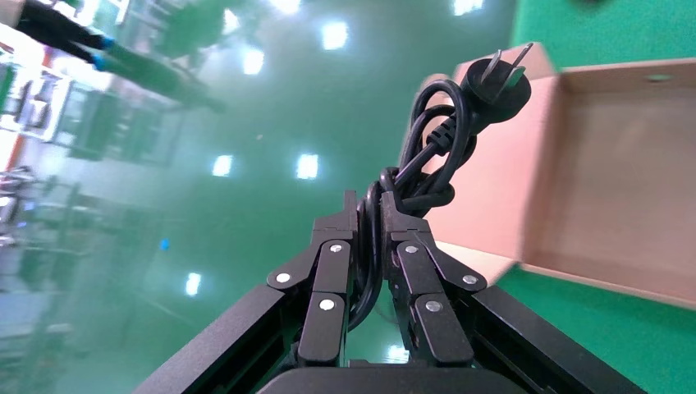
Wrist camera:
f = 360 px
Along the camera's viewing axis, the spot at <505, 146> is 0.46 m out.
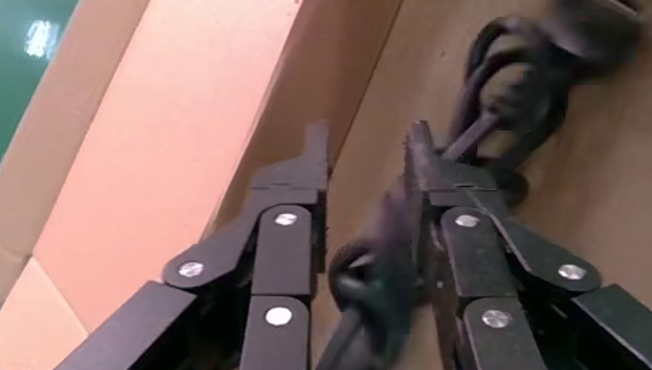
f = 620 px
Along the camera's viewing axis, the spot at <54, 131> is 0.38 m out.
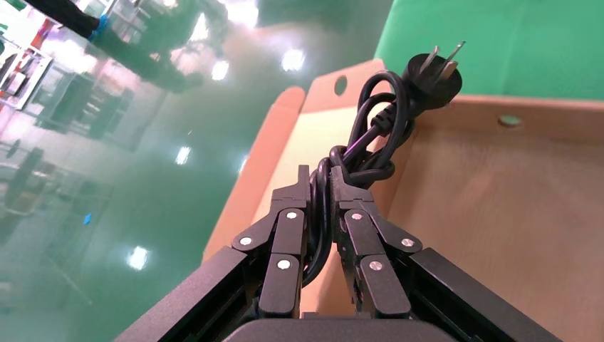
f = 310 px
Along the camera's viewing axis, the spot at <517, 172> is 0.27 m out.
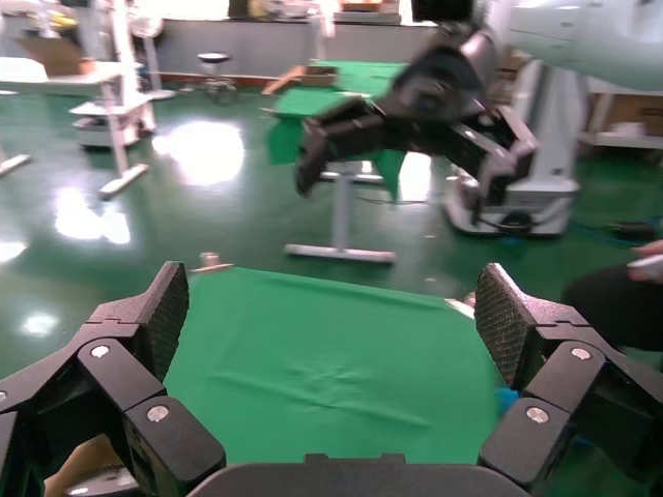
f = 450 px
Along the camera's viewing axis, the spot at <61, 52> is 2.62 m out.
